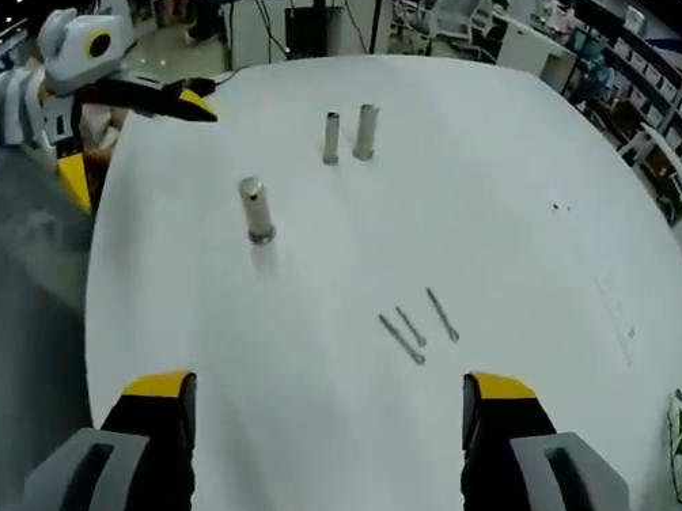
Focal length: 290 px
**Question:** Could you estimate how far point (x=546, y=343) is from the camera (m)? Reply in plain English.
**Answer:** The camera sees point (x=546, y=343) at a depth of 0.224 meters.

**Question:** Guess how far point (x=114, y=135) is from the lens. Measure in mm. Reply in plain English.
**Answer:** The z-distance from the camera to point (x=114, y=135) is 570 millimeters.

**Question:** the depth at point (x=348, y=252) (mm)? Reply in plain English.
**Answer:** Relative to the camera, point (x=348, y=252) sits at a depth of 260 millimeters.

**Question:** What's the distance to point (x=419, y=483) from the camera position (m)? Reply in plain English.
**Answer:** The range from the camera to point (x=419, y=483) is 0.161 meters.

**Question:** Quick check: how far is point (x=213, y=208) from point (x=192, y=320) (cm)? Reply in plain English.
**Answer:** The Euclidean distance from point (x=213, y=208) to point (x=192, y=320) measures 12.0 centimeters.

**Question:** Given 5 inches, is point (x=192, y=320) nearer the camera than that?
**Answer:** Nope.

